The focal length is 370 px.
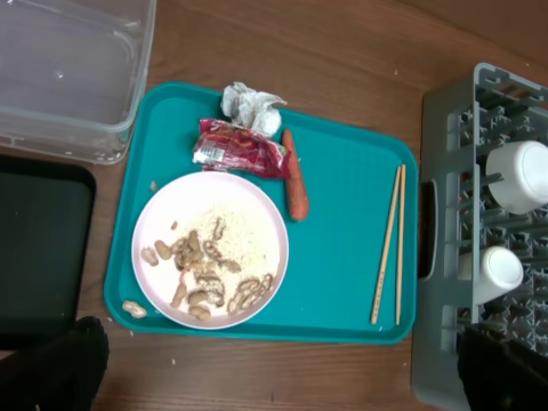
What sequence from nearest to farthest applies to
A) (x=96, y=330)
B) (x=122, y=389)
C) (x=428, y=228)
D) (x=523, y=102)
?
1. (x=96, y=330)
2. (x=122, y=389)
3. (x=428, y=228)
4. (x=523, y=102)

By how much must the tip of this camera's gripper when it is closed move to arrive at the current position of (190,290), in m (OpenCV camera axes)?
(-0.101, 0.066, 0.345)

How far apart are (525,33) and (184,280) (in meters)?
0.812

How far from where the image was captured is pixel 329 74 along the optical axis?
57.2 centimetres

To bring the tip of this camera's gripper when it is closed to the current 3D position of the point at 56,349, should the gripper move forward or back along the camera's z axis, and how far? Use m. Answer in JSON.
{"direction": "back", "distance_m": 0.019}

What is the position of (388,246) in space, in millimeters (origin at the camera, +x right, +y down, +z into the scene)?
(171, 60, 546)

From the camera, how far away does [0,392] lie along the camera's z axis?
6.2cm

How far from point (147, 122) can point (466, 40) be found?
0.604 metres

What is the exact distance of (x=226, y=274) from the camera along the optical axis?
452mm

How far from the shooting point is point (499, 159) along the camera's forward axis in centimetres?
56.0

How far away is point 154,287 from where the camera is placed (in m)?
0.428

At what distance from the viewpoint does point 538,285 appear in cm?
61.8

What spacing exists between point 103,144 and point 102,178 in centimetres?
5.7

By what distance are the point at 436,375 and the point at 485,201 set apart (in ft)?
0.929

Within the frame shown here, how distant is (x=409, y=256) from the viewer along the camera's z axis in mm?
547

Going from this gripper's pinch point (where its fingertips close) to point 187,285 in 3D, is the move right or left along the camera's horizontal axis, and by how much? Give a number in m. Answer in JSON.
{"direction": "left", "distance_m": 0.103}

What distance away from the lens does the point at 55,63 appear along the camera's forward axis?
443mm

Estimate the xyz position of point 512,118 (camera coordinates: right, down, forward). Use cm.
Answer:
(41.4, -15.2, 62.8)

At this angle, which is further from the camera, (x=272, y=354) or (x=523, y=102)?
(x=523, y=102)

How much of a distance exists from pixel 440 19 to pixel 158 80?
1.732ft

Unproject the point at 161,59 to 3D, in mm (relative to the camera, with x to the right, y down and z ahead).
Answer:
(-148, -191, 490)

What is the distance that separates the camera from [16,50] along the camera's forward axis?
43.1cm

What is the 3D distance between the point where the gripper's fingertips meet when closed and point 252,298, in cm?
37.1

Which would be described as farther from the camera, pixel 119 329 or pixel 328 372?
pixel 328 372

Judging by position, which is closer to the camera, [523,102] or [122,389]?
[122,389]

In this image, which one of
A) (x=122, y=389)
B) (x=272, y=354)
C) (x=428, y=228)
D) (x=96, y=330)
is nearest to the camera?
(x=96, y=330)

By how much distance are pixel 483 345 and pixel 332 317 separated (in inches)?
17.11
